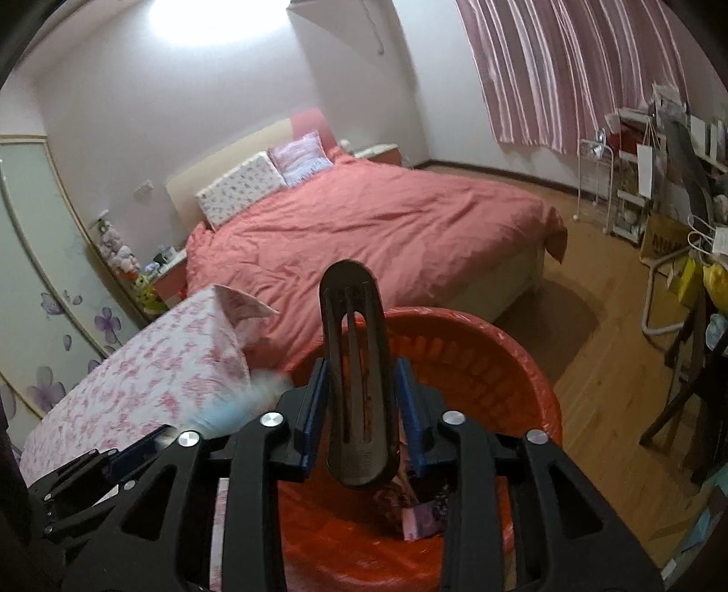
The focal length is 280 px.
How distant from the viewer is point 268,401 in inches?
9.86

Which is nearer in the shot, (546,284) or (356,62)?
(546,284)

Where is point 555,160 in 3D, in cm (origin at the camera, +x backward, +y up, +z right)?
(-163.0, 106.5, 149.5)

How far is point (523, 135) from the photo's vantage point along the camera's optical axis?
1.729m

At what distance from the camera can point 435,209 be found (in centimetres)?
97.9

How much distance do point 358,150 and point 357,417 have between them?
2.730m

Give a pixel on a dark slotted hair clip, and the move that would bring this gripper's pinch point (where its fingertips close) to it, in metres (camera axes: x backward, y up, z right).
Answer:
(357,364), offset (0.012, 0.008, -0.004)

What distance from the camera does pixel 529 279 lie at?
1033 millimetres

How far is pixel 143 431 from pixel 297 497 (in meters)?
0.220

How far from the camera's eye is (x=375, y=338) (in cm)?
12.5

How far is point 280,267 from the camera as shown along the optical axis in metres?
1.011

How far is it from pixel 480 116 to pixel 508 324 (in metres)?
2.007

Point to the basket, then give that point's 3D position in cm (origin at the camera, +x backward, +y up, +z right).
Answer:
(500, 359), at (-23.9, -5.9, 12.8)

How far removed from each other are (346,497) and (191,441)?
29.9 cm

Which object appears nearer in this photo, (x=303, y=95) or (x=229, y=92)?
(x=229, y=92)

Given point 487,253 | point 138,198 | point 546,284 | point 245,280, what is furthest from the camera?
point 138,198

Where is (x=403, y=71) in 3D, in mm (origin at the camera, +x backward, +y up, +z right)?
(-2221, 2347, 410)

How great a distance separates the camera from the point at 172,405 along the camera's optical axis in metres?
0.268

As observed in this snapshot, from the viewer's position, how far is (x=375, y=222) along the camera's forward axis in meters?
1.059
